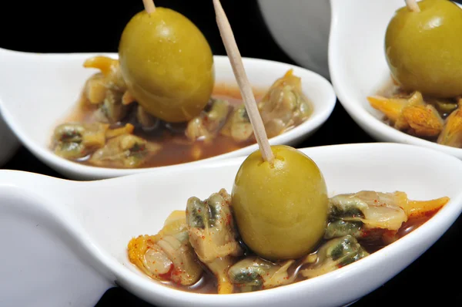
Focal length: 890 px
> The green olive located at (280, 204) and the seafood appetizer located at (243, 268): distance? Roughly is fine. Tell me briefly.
15 mm
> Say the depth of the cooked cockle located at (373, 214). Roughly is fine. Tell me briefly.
Maybe 181 mm.
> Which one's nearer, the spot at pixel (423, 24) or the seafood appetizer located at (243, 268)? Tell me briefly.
the seafood appetizer located at (243, 268)
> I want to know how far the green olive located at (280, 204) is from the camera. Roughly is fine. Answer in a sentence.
The green olive located at (280, 204) sits about 174 mm away.
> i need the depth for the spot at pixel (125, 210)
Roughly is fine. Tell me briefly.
Approximately 193 mm.
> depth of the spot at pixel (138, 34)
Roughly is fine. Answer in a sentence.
That's 218 mm.
